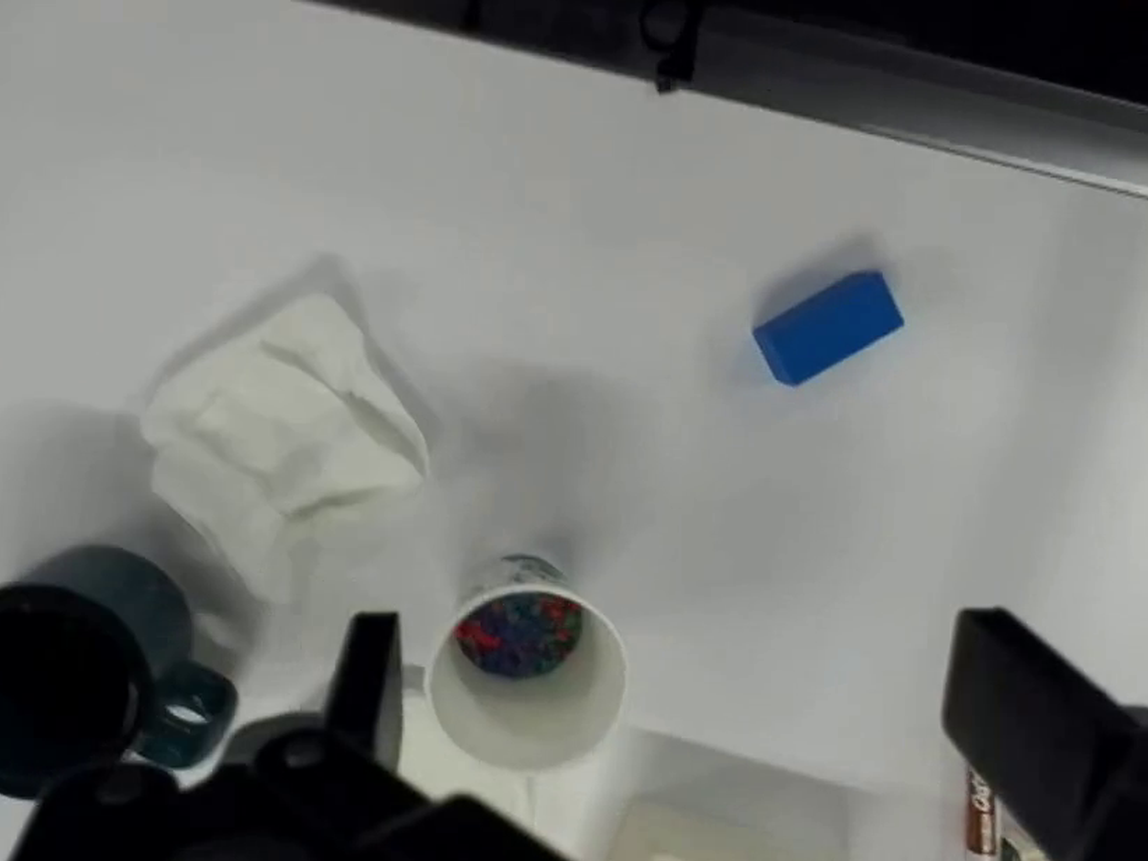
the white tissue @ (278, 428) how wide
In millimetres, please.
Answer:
127 millimeters
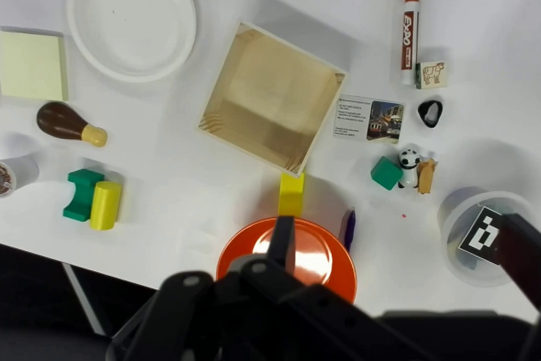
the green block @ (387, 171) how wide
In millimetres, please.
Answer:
36 millimeters
